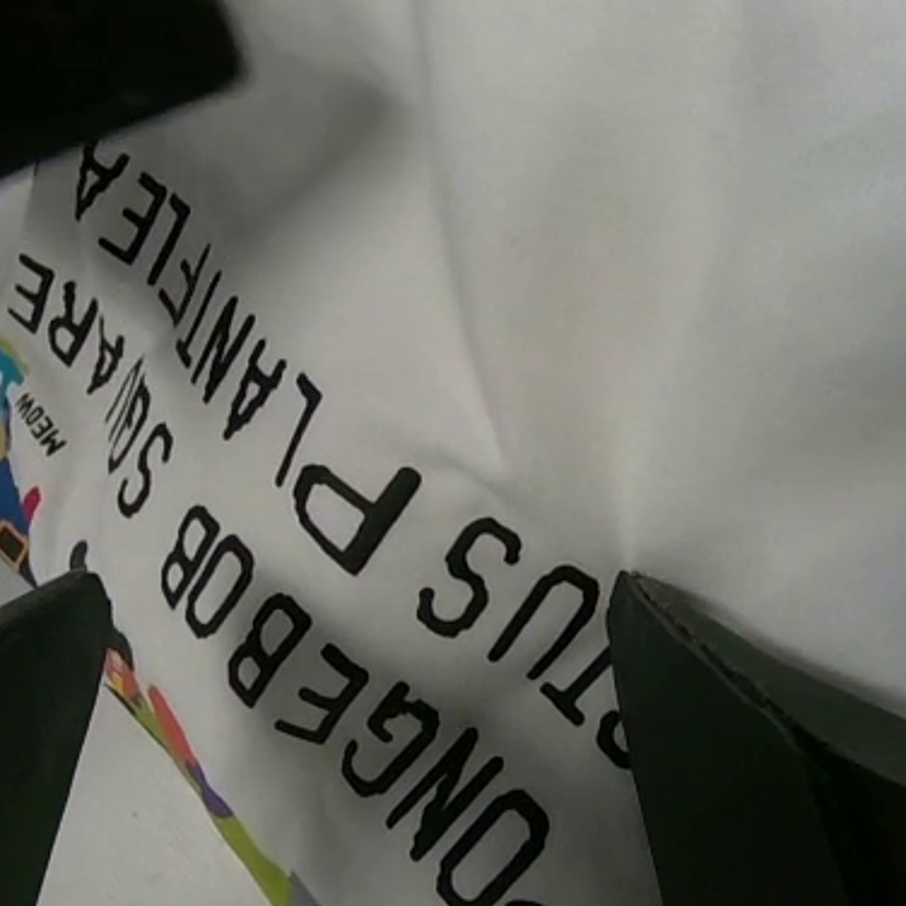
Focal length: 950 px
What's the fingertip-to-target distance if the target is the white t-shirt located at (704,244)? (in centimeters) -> 7.6 centimeters
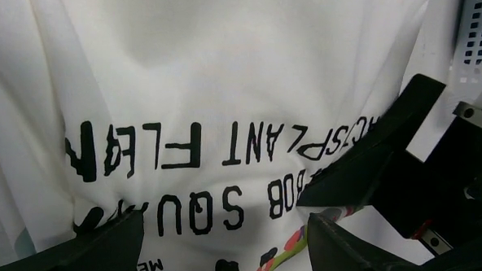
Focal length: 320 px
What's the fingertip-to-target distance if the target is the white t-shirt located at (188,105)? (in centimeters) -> 5.4 centimeters
